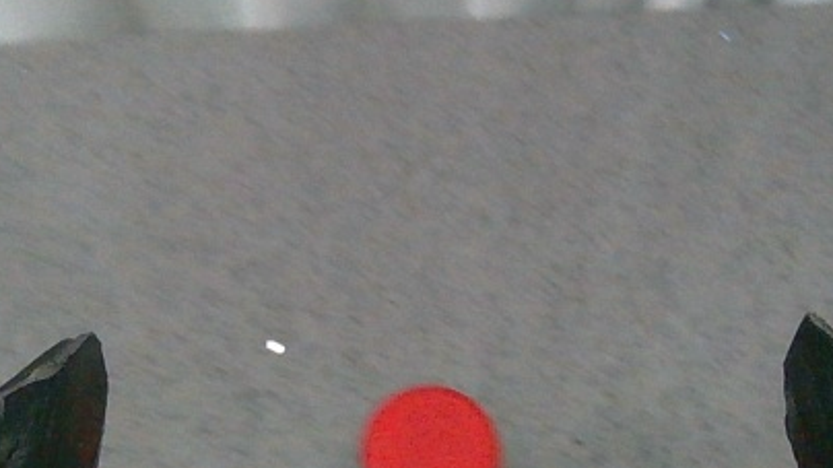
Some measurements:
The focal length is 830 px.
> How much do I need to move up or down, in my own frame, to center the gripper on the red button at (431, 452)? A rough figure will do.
Offset is 105 millimeters down.
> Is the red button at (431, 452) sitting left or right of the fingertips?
Easy: right.
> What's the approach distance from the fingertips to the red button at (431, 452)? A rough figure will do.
The red button at (431, 452): 78 millimeters.
